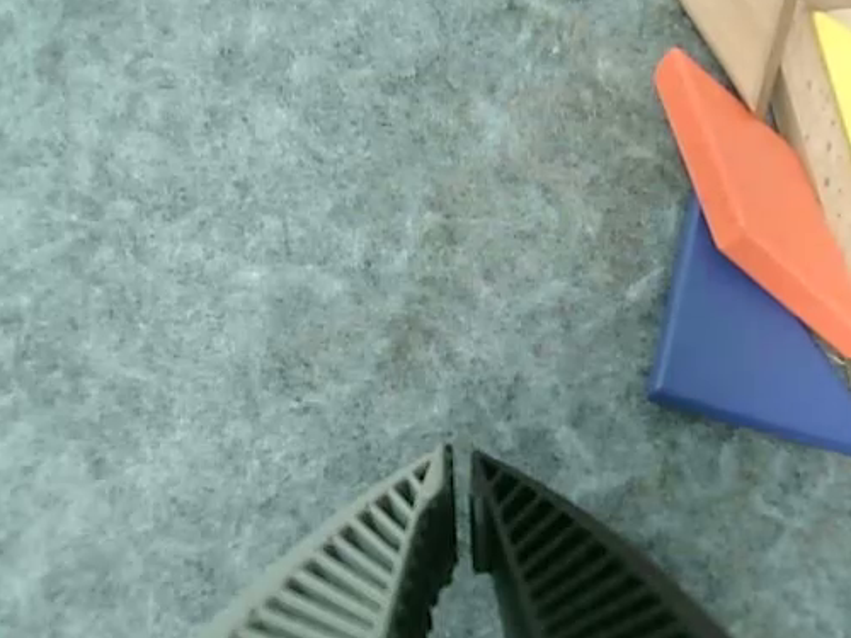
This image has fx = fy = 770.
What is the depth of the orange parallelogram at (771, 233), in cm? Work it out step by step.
Physical span: about 5.9 cm
Opposite edges: (695, 62), (816, 333)
Apparent span = sqrt((816 - 695)^2 + (333 - 62)^2) = 297 px
Depth = focal length * physical span / apparent span = 770 * 5.9 / 297 = 15.3 cm
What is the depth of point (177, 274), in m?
0.143
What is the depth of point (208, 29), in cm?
15.3
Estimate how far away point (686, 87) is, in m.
0.150
